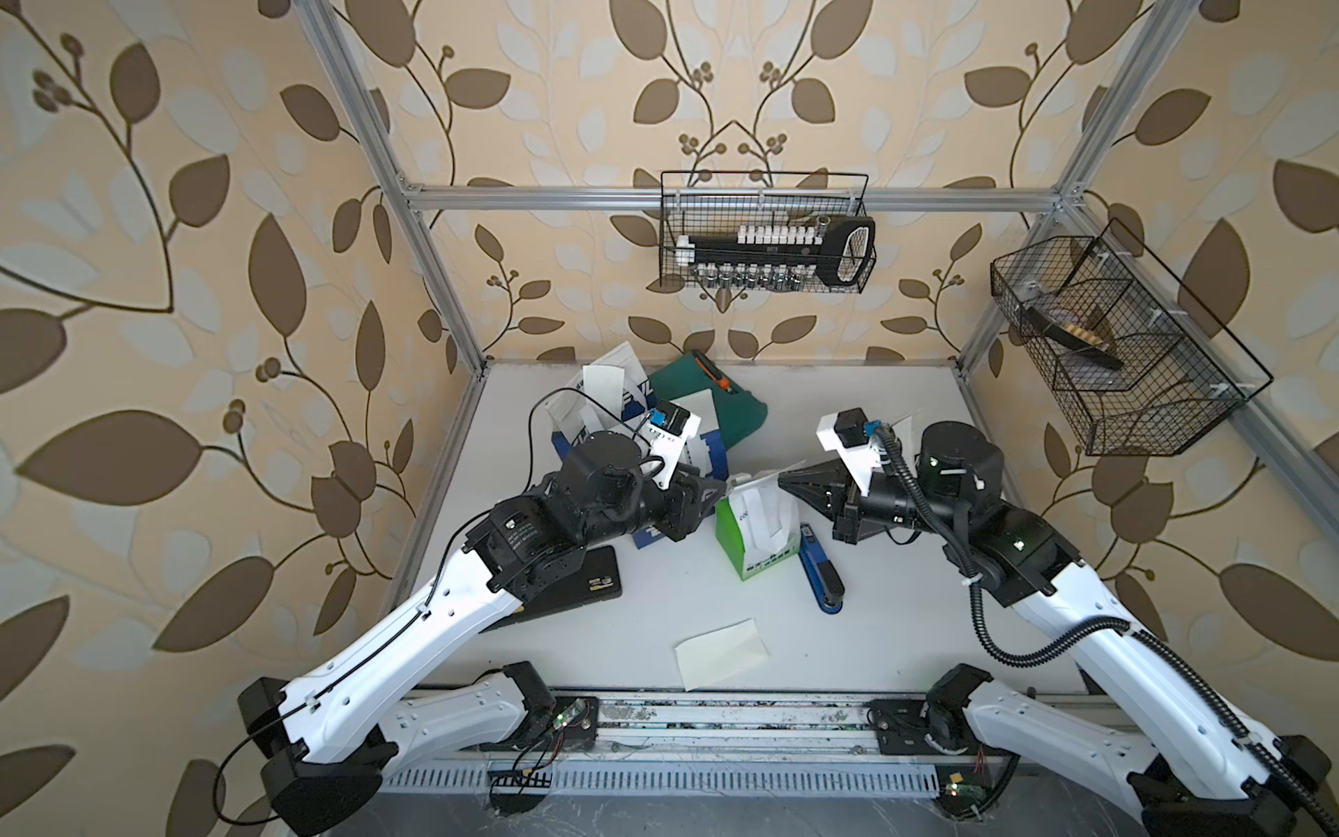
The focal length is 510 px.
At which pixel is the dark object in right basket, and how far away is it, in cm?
(1035, 319), 77.4 cm
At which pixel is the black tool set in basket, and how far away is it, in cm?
(840, 250), 85.4 cm
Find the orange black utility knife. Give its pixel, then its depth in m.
(700, 358), 1.102 m
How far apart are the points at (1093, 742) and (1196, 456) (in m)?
0.44
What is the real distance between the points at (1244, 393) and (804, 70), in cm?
72.2
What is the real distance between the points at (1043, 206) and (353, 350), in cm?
122.4
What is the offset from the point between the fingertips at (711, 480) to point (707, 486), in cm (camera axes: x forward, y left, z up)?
-6.7, 0.8, 0.2
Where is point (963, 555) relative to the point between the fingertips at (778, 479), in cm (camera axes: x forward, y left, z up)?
-13.9, -15.1, -5.4
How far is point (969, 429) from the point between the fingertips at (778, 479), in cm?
21.7
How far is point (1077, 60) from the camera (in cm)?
78.0
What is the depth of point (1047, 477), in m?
0.99
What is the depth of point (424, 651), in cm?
41.2
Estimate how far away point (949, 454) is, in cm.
48.0
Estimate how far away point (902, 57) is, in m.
0.79
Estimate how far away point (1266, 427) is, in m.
0.59
